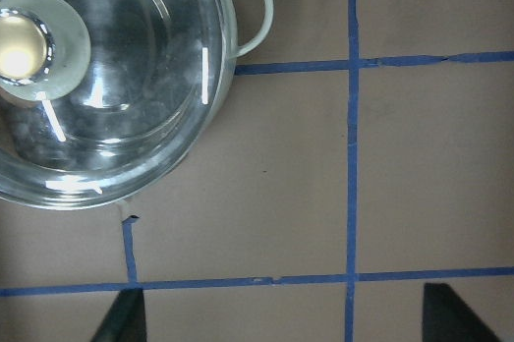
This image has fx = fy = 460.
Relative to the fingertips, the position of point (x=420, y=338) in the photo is lower.
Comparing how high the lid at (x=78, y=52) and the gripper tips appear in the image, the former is higher.
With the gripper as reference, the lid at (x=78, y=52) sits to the left.
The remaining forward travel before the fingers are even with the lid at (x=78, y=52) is 5.4 in.
